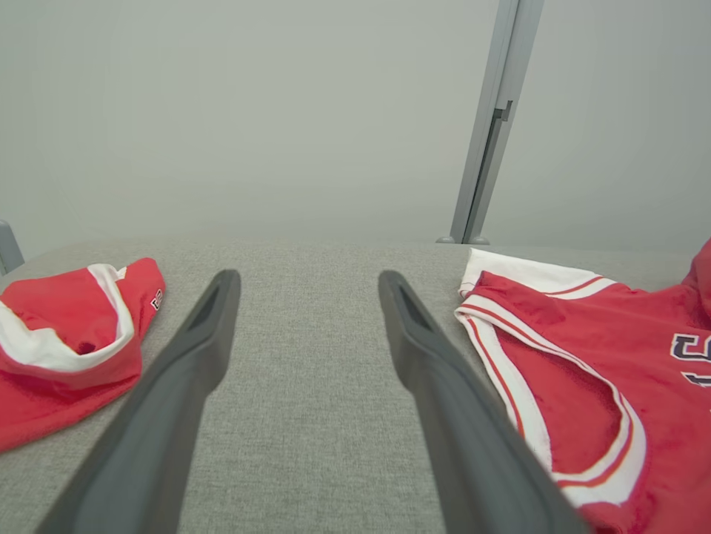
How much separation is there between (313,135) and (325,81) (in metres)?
0.090

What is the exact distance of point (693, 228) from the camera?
777 mm

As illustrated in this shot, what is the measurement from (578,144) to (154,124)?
0.768 metres

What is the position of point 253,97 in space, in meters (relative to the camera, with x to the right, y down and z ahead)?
(-0.175, -0.293, 0.607)

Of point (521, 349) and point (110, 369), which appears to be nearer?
point (110, 369)

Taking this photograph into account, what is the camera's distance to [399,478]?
192 millimetres

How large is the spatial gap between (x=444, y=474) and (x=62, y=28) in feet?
2.647

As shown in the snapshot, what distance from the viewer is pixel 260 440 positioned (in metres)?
0.202

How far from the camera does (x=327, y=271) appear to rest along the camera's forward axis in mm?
367

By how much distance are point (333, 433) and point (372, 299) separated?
13.7 centimetres

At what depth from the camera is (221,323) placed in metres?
0.081

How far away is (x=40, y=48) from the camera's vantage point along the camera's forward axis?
541 millimetres

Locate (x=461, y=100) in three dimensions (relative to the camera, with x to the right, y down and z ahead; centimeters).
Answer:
(18.0, -28.4, 63.1)

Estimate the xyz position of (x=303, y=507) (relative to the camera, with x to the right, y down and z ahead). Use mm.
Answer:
(-25, 117, 176)

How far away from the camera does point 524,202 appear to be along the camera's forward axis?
0.737m

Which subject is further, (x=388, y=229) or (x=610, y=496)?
(x=388, y=229)

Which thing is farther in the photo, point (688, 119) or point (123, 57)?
point (688, 119)

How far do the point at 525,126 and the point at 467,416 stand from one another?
71.3 cm

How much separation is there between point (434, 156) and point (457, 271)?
1.179 feet

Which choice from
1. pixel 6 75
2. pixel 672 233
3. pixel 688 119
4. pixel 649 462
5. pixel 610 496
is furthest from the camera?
pixel 672 233

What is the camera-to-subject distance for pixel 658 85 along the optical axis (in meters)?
0.635

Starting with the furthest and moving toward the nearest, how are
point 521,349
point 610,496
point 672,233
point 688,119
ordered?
point 672,233
point 688,119
point 521,349
point 610,496

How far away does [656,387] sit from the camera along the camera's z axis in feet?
0.825
